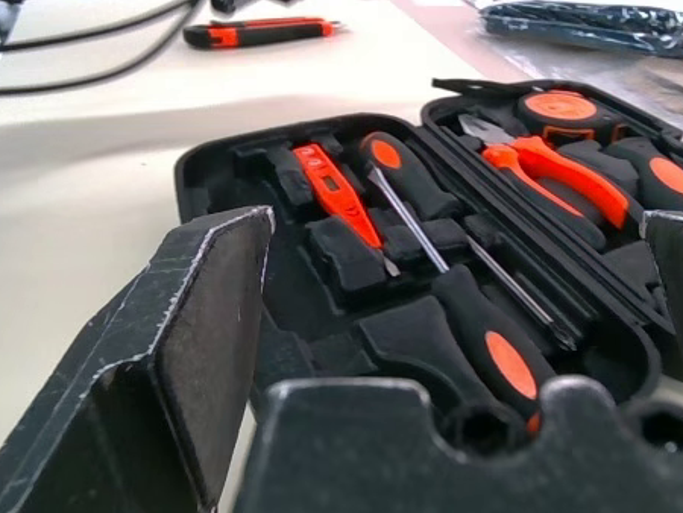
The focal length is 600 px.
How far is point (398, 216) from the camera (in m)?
0.301
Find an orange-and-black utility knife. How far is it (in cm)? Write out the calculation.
Position in the image: (249, 34)
Opposite edges: (184, 37), (340, 29)
Size in pixels = √((340 - 184)² + (37 - 29)²) = 156 px
Physical size ≈ 15.5 cm
Distance = focal length × physical size / size in pixels = 600 × 15.5 / 156 = 59.6 cm
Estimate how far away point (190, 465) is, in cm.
6.5
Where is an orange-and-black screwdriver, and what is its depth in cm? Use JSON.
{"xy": [506, 357], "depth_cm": 21.9}
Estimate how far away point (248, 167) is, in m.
0.343
